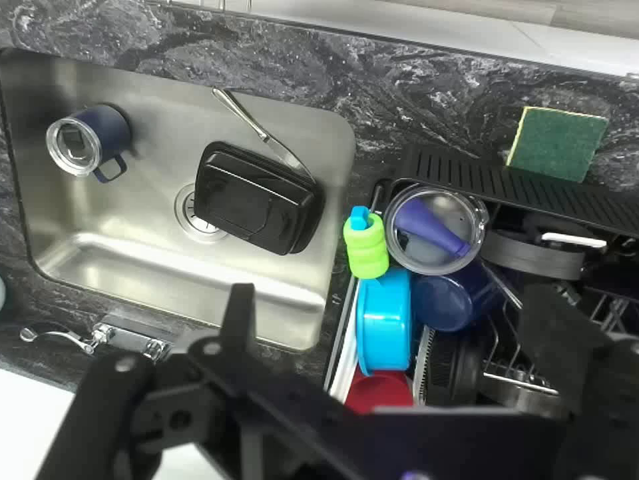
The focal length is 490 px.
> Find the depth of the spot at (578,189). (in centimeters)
Around 50.9 cm.
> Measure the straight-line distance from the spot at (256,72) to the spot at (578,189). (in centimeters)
Around 37.7 cm.
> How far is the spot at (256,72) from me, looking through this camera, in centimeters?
Around 58.2 cm.
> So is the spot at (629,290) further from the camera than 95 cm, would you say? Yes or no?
No.
